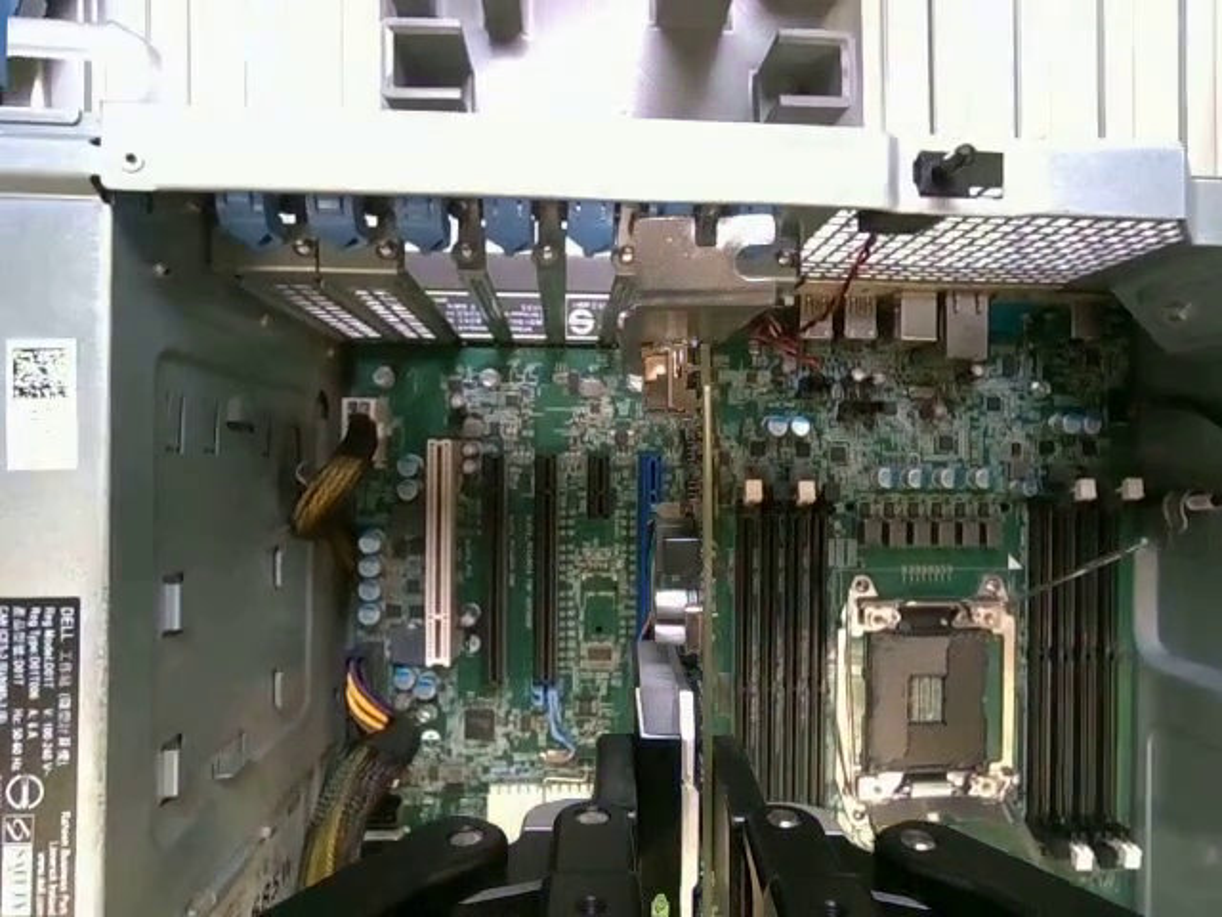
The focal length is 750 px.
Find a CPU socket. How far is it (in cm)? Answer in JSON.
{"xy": [930, 698], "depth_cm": 30.8}
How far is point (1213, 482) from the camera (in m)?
0.277
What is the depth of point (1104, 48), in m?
0.342
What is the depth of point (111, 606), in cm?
15.0
